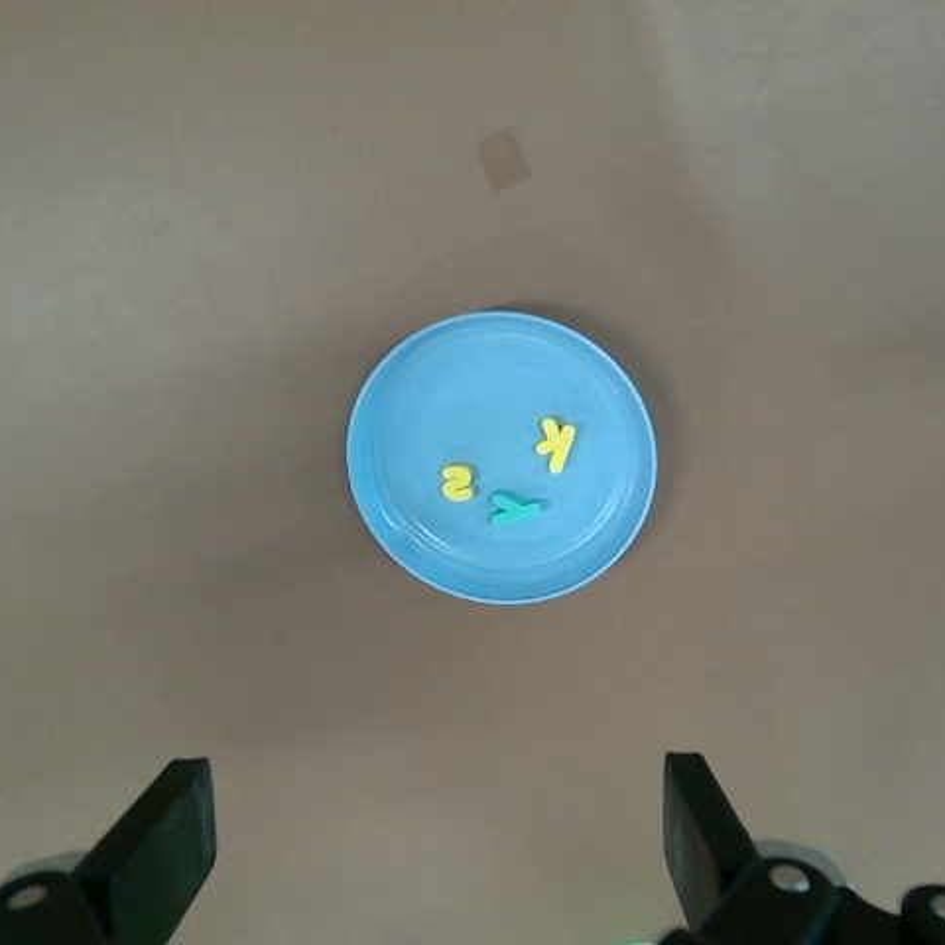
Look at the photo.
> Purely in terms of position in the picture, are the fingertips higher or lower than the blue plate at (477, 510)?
lower
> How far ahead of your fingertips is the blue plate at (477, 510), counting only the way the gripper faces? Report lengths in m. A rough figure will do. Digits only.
0.35
